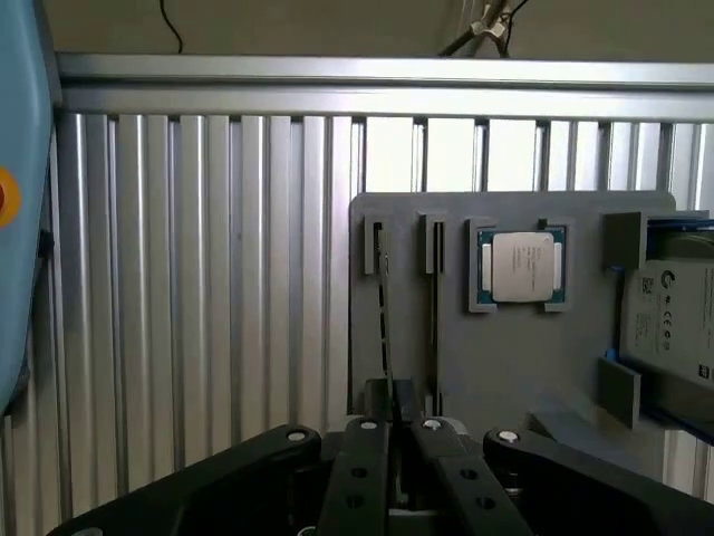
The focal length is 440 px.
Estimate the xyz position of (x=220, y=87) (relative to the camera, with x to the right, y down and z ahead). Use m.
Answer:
(-0.088, -0.121, 0.284)

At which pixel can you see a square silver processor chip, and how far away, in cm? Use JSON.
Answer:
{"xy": [521, 266], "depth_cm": 27.0}

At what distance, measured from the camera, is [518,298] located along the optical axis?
0.271 metres

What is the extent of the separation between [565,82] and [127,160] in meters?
0.289

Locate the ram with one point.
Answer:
(385, 324)

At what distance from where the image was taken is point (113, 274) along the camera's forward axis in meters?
0.294

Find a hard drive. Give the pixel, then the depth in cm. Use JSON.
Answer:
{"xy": [674, 324], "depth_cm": 23.3}

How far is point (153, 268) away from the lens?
292 millimetres

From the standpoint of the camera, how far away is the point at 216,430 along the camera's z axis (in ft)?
0.983

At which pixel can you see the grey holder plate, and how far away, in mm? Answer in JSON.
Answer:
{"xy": [490, 370], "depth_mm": 289}

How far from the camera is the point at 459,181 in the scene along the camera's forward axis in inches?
11.26

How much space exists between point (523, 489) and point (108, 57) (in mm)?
328

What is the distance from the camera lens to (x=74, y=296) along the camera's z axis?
0.967ft

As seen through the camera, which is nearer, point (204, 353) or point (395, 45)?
point (204, 353)

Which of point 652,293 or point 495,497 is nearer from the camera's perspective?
point 495,497

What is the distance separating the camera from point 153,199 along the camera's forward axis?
0.288 meters

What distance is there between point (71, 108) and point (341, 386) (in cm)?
25.6

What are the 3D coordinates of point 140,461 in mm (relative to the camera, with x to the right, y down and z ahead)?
(-150, 131, 302)

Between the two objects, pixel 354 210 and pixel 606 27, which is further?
pixel 606 27

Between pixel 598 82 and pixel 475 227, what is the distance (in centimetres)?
12.5

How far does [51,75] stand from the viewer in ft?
0.833
